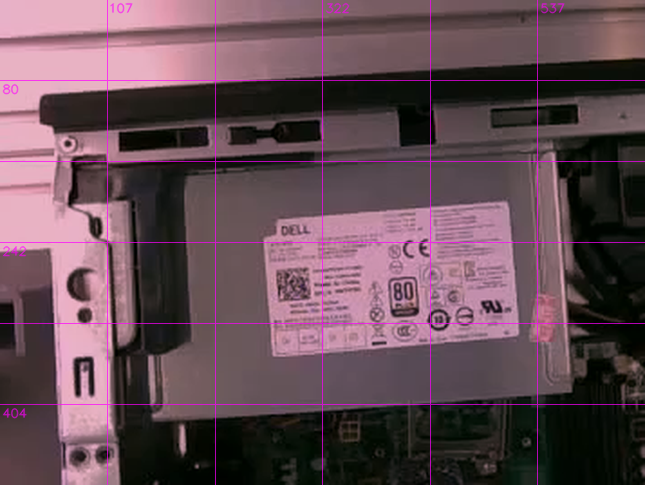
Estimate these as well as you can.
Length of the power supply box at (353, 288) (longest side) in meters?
About 0.12 m

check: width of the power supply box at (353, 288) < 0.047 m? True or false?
False

